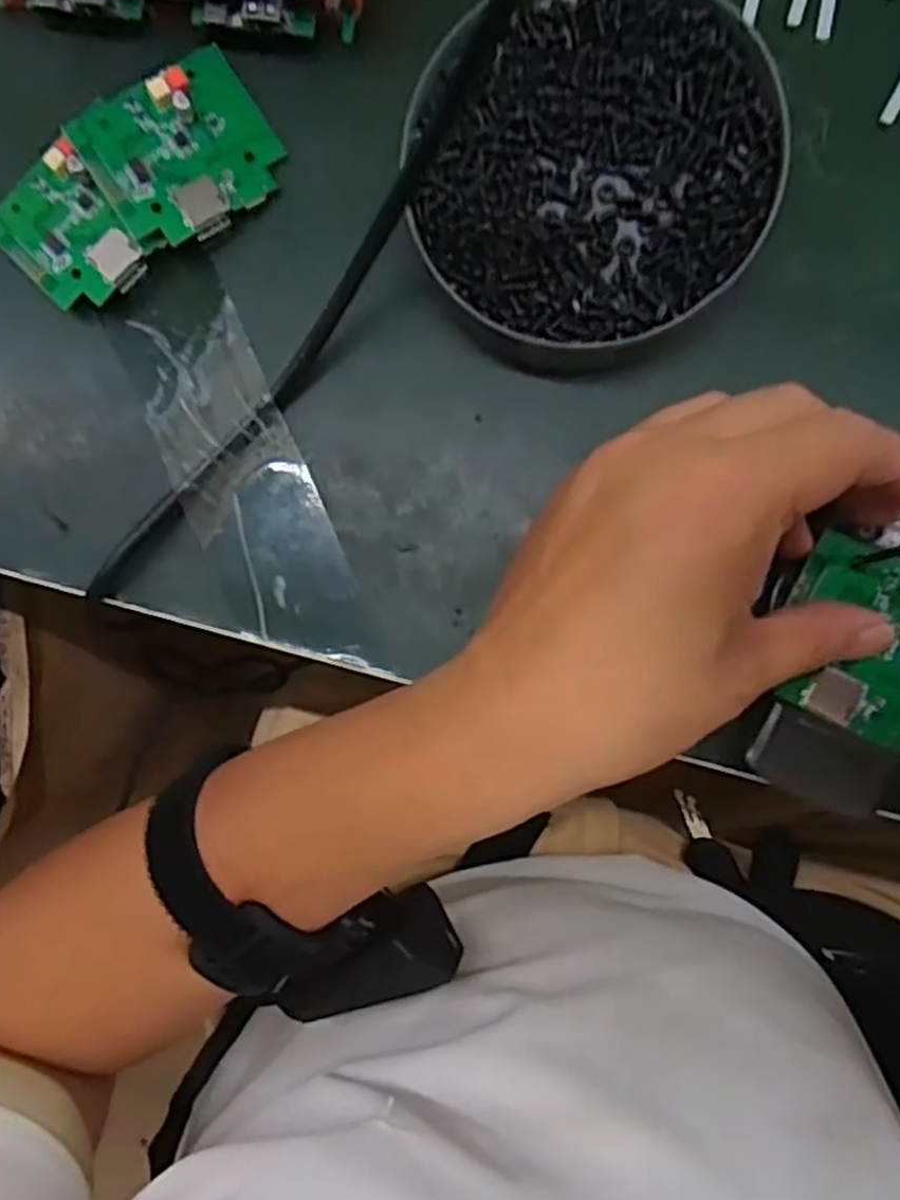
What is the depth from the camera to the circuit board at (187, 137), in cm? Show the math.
Edges: (109, 200), (256, 103)
Physical size across the view ≈ 5.9 cm
Size in pixels = √((256 - 109)² + (200 - 103)²) = 176 px
Focal length ≈ 850 px
Distance from the camera = focal length × physical size / size in pixels = 850 × 5.9 / 176 = 28.5 cm
